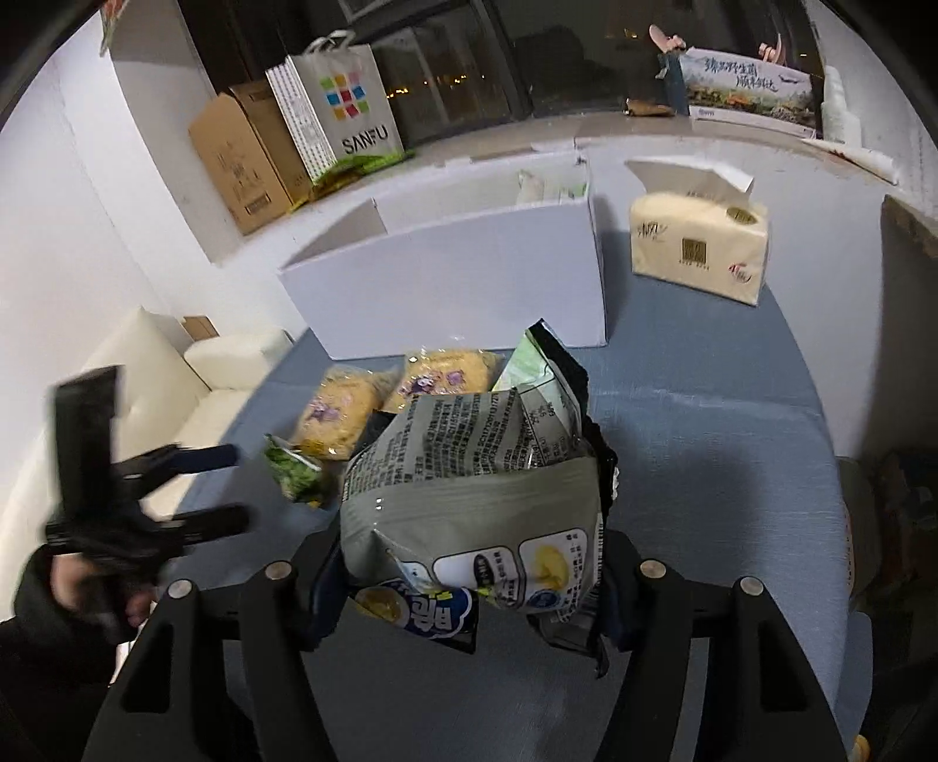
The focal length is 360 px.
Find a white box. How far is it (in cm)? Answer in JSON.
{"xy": [438, 263], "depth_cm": 24.5}
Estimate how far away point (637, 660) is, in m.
0.046
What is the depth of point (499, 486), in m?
0.081
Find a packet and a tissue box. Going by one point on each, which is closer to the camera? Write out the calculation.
Packet: pixel (431, 371), depth ≈ 27.4 cm
Tissue box: pixel (702, 234), depth ≈ 22.8 cm
Depths: 22.8 < 27.4
Closer to the camera: tissue box
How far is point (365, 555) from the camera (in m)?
0.078
